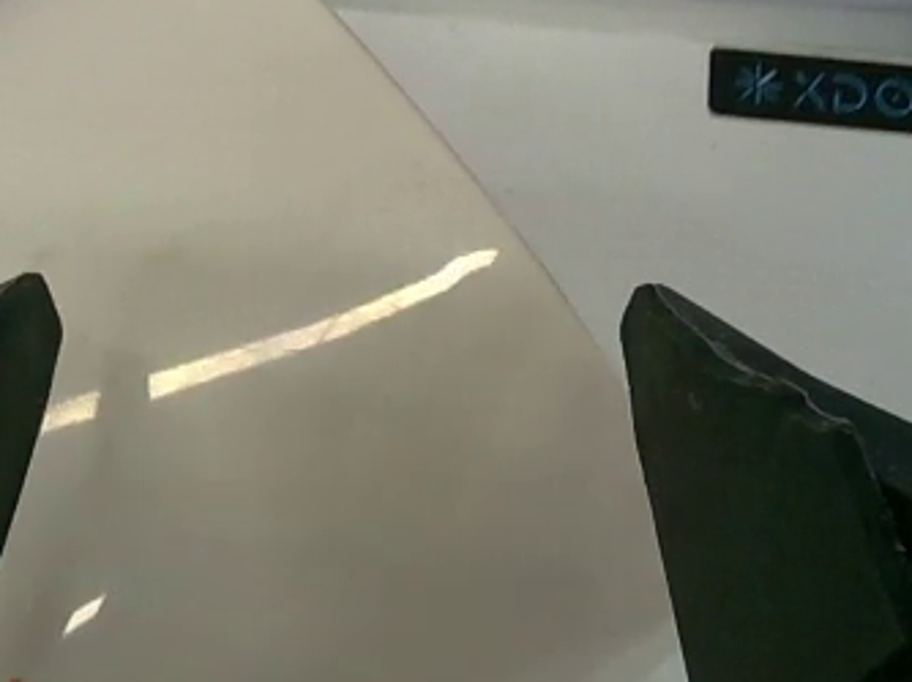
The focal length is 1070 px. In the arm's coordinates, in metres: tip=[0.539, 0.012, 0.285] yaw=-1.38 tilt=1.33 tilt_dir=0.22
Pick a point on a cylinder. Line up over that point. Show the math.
Cylinder: at (249, 451)
Going straight down, the gripper lands at: (360, 360)
Gap right in the picture ≈ -0.018 m
Gap up in the picture ≈ -0.015 m
Picture right, in the arm's axes = (cos(yaw), sin(yaw)) = (cos(-1.38), sin(-1.38)) = (0.190, -0.982)
Picture up, in the arm's axes = (-sin(yaw), cos(yaw)) = (0.982, 0.190)
Move = gap right · picture right + gap up · picture up = -0.018 · (0.190, -0.982) + (-0.015) · (0.982, 0.190) = (-0.018, 0.015) m
Target = tip + move = (0.539, 0.012) + (-0.018, 0.015) = (0.521, 0.027) m
Length of the move = √((-0.018)² + 0.015²) = 0.023 m
Lined up already (within 0.02 m)? 0.023 ≥ 0.02, so no
